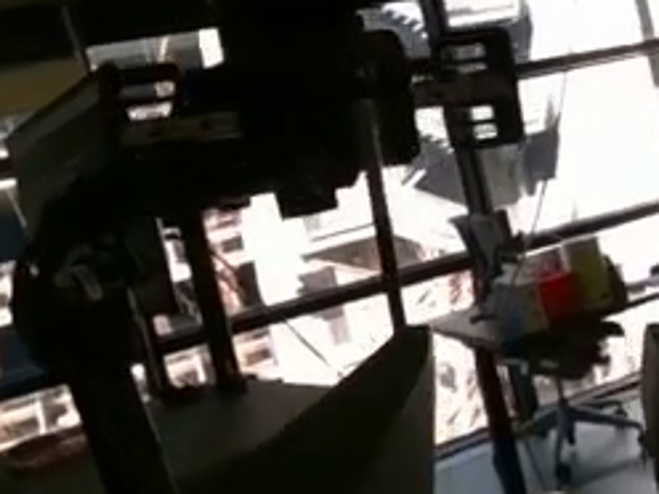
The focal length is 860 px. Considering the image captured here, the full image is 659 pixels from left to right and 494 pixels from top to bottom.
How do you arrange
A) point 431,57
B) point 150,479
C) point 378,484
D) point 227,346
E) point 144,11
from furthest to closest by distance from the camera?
point 144,11
point 227,346
point 150,479
point 431,57
point 378,484

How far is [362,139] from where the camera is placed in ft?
1.122

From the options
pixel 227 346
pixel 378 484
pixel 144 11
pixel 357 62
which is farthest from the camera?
pixel 144 11

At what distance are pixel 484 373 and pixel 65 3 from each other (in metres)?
2.144

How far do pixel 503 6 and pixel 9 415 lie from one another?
8.848 feet

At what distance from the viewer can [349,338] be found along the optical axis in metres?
3.751

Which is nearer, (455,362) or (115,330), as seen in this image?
(115,330)

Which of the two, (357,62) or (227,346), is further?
(227,346)

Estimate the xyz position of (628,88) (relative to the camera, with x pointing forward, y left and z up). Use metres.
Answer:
(4.157, -1.519, 0.802)

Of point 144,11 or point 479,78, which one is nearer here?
point 479,78

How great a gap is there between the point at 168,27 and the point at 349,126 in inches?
133.17

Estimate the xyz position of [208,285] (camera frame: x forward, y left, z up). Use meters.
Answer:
(1.612, 0.209, -0.068)

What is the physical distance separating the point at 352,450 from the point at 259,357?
12.010ft

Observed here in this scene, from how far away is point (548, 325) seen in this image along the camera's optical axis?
237.6cm

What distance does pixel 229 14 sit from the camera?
429 millimetres

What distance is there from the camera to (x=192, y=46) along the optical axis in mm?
3579

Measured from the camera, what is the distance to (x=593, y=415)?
3.626 meters

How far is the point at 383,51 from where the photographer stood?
0.376 m

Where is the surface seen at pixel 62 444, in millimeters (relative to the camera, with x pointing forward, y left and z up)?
(1424, 402, -304)

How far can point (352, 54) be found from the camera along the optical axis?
1.245 feet

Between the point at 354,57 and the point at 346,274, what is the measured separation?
337.8 centimetres

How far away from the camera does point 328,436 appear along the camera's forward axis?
74 millimetres

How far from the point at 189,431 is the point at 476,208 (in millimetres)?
2684
